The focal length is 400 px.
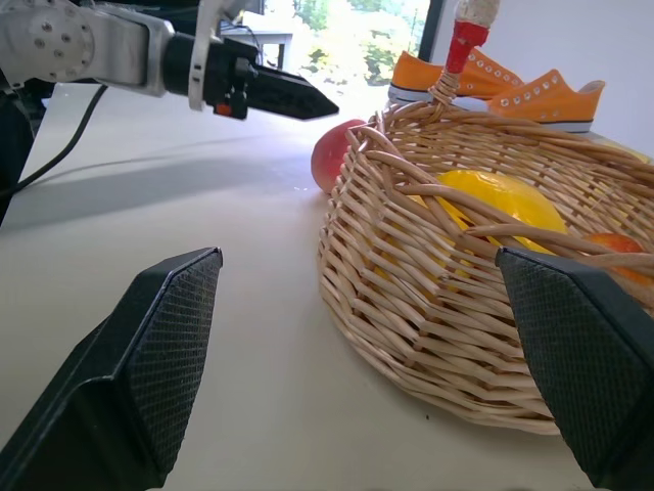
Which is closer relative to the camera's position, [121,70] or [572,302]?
[572,302]

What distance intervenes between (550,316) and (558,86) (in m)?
0.627

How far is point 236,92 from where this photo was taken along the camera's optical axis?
0.320m

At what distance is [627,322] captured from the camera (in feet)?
0.207

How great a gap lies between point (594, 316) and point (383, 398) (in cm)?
14.7

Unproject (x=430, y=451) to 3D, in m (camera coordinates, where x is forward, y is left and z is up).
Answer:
(0.177, -0.048, -0.091)

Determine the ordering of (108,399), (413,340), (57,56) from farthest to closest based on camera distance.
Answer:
1. (57,56)
2. (413,340)
3. (108,399)

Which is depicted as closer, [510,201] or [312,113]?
[510,201]

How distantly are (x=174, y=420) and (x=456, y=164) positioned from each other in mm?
276

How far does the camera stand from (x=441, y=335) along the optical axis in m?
0.169

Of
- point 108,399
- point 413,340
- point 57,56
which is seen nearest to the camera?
point 108,399

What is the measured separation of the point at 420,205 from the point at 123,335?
0.127m

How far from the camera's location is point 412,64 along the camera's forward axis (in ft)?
2.020

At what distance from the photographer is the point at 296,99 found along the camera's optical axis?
12.99 inches

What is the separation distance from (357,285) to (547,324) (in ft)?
0.397

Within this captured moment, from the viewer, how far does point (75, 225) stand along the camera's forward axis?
296 mm

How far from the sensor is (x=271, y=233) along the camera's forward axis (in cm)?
31.3

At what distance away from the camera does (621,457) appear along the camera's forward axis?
61 mm

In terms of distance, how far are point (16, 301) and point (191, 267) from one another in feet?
0.686

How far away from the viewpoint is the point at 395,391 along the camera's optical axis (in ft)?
0.665

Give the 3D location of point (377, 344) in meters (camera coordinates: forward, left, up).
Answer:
(0.199, -0.028, -0.049)

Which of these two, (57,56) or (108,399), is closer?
(108,399)

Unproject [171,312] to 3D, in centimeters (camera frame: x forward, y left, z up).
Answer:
(7.1, 2.7, -1.2)
